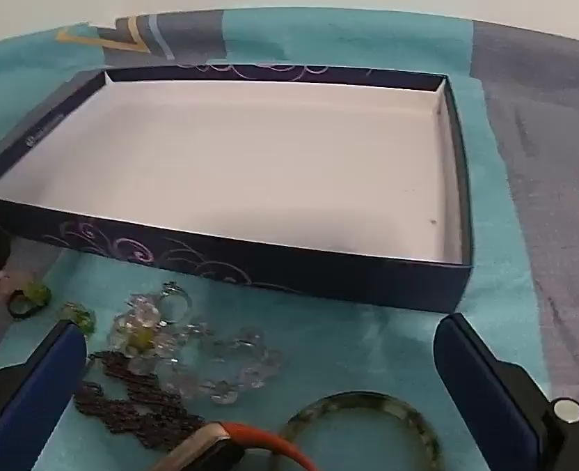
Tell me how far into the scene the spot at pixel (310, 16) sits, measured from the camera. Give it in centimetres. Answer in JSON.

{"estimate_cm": 38.3}

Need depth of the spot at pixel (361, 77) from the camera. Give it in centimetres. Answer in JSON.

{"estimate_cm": 30.2}

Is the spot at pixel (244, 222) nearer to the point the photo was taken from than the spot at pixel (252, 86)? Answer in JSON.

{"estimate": true}

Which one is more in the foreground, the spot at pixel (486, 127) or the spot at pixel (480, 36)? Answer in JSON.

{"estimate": "spot at pixel (486, 127)"}

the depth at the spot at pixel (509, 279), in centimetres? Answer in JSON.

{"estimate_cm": 18.8}

